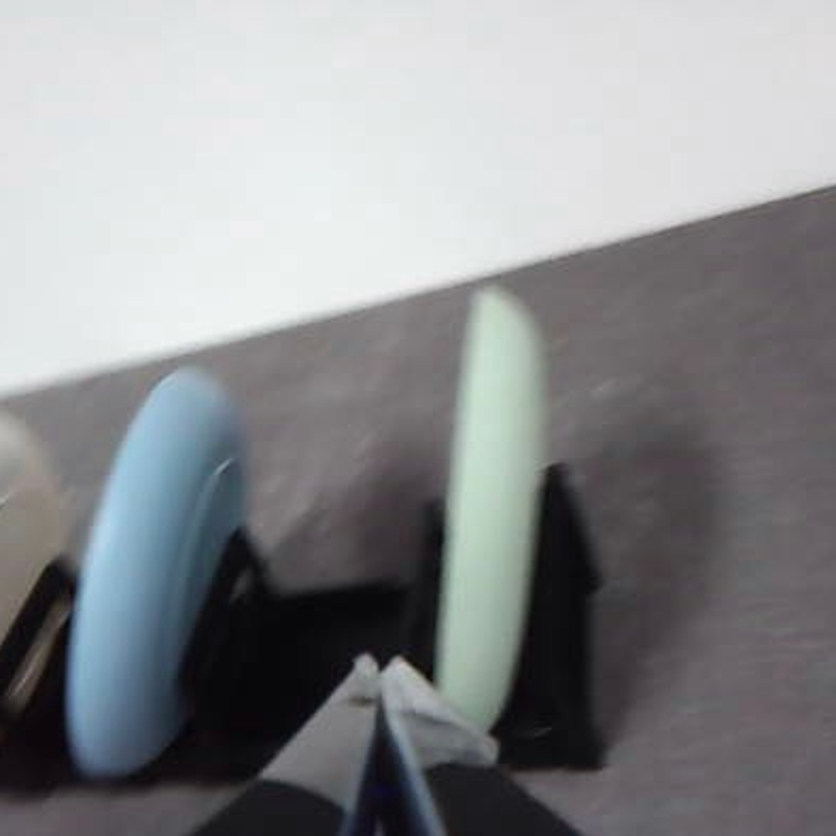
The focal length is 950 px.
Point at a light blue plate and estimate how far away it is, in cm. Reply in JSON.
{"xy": [175, 499], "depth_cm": 38.9}
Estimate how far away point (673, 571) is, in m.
0.48
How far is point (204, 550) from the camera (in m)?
0.44
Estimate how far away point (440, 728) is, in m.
0.11
